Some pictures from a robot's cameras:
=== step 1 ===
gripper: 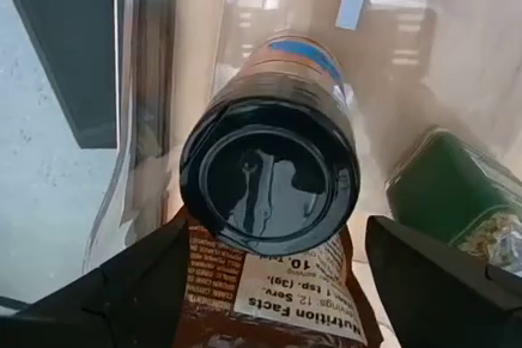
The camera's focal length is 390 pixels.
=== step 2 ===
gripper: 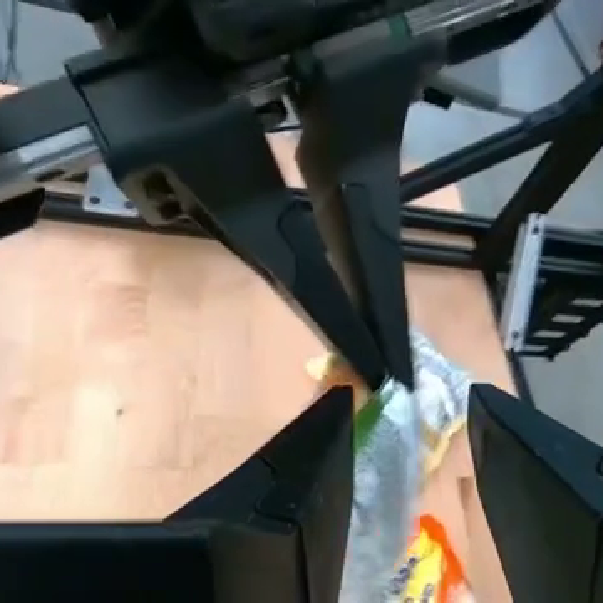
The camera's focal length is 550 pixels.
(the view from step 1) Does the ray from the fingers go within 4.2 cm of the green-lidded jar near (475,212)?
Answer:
nope
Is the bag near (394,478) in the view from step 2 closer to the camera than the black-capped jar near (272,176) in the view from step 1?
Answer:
nope
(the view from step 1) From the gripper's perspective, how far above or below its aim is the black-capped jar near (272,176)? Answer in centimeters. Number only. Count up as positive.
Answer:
+2.4
